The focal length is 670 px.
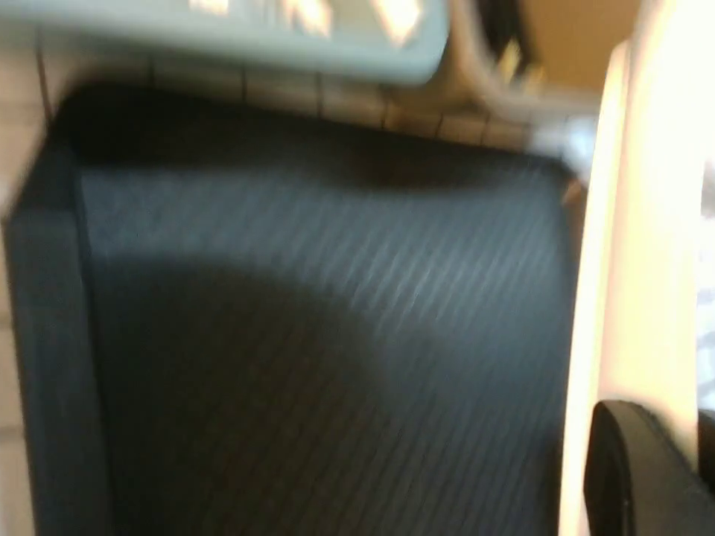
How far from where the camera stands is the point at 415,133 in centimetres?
43.3

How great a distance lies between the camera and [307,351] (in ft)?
1.162

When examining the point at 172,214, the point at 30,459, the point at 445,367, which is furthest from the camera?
the point at 445,367

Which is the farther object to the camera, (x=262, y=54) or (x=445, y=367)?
(x=445, y=367)

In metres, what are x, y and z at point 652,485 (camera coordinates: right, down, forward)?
(0.037, 0.028, 0.083)

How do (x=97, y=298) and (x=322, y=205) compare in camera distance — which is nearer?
(x=97, y=298)

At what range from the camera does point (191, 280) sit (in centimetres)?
32.2

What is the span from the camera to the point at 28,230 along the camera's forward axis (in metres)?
0.277

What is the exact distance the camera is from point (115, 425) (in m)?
0.288

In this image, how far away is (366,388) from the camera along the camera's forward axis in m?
0.373

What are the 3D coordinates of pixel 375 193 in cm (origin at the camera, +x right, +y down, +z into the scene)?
(1.1, -4.5, 40.5)

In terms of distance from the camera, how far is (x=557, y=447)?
464 mm

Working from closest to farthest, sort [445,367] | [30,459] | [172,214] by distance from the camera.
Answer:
1. [30,459]
2. [172,214]
3. [445,367]

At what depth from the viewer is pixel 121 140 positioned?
31.4 centimetres

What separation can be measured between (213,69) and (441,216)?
17.0 centimetres

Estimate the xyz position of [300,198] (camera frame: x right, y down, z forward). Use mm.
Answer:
(-31, -38, 367)

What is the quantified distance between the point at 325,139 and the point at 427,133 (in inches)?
3.38

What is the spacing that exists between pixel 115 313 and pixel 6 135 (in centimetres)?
8.4

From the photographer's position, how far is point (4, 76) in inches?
11.39

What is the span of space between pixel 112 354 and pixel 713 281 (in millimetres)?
598

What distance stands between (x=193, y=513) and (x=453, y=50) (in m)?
0.254

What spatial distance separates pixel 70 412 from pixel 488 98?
0.818ft

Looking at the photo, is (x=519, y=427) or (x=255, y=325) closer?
(x=255, y=325)
